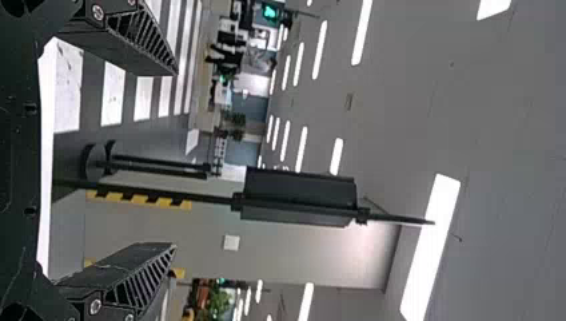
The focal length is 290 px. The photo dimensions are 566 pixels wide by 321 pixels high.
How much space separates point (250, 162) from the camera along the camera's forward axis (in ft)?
30.554

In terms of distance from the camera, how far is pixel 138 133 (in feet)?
9.914

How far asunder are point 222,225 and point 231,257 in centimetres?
29.3

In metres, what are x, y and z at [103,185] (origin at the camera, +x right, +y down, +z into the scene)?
(-0.965, 0.141, 1.537)

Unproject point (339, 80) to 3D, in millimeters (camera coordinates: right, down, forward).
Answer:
(936, -1301, 4824)

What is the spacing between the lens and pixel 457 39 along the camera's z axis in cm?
232.2

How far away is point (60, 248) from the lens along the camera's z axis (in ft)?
5.988

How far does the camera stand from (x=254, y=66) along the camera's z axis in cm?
930.5

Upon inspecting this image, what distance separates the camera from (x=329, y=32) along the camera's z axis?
5.842 metres

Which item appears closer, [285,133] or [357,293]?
[357,293]

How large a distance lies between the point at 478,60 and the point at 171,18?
3432mm

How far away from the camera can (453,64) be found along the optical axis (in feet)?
7.632

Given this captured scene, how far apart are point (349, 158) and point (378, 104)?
35.61 inches

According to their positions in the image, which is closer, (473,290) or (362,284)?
(473,290)

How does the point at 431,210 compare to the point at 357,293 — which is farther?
the point at 357,293

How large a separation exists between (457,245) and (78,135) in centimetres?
270.2

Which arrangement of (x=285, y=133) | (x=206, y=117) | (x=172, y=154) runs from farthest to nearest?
1. (x=285, y=133)
2. (x=206, y=117)
3. (x=172, y=154)

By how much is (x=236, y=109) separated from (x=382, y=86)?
6.428m

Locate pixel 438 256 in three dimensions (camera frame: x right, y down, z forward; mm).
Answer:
(1171, 736, 2171)

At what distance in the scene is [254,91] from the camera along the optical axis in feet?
30.601

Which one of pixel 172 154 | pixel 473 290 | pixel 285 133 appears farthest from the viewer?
pixel 285 133

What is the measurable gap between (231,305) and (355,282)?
5636 mm

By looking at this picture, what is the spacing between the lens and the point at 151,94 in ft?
10.766
